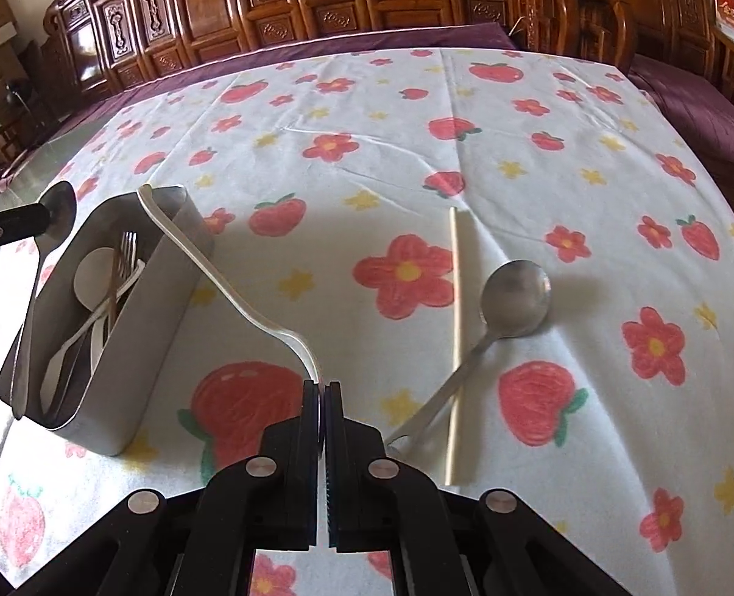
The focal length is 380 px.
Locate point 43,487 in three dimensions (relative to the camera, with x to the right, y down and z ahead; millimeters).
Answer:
(-238, 146, 176)

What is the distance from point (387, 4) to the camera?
3.034 ft

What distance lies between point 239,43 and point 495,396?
1404 millimetres

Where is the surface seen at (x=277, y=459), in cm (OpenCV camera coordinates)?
(-2.1, 3.9, 8.3)

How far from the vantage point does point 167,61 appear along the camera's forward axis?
1.121 metres

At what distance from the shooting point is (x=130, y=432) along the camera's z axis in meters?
0.195

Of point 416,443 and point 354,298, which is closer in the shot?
point 416,443

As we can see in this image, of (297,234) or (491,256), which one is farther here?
(297,234)

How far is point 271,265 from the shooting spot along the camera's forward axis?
27.2cm

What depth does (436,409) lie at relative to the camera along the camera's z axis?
0.626ft

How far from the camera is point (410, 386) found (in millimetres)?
204

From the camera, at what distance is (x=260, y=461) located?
0.078m

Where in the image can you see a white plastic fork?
(208, 269)

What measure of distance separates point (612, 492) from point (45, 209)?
1.184 ft

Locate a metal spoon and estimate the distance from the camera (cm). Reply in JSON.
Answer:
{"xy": [58, 206], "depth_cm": 16.4}

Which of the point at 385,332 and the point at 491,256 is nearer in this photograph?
the point at 385,332

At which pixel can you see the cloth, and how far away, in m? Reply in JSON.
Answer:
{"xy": [384, 134], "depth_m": 0.360}

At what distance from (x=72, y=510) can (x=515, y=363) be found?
307 mm

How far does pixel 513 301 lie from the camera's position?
209 mm

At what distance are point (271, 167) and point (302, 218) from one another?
3.72 inches
